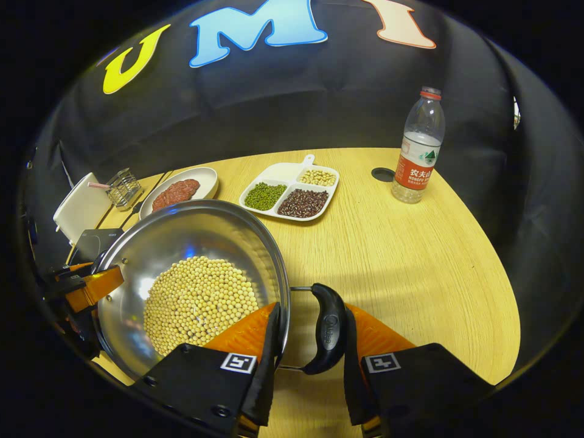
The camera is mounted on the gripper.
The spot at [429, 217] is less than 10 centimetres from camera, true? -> no
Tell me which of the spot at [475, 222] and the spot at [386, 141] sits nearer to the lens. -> the spot at [475, 222]
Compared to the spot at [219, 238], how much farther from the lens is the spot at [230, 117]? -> 22.5 centimetres
